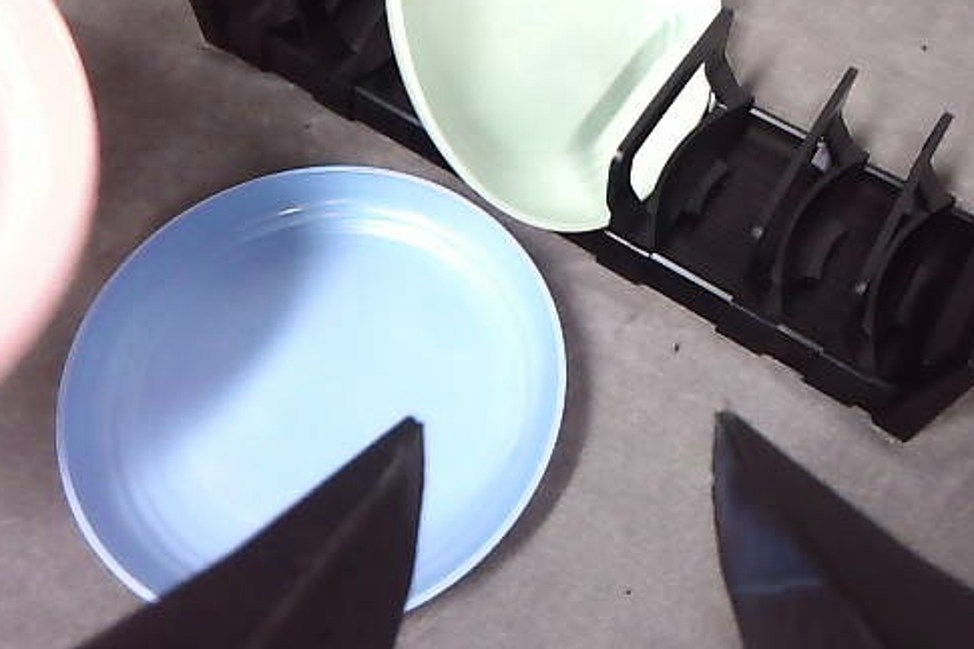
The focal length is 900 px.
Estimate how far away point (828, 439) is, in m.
0.393
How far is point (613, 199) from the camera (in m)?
0.396
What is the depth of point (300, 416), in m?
0.378
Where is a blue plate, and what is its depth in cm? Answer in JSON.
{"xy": [316, 306], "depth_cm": 40.3}
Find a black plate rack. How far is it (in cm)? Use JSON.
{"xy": [852, 242], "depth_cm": 43.3}
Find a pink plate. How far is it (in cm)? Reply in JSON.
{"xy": [3, 115], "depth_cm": 31.3}
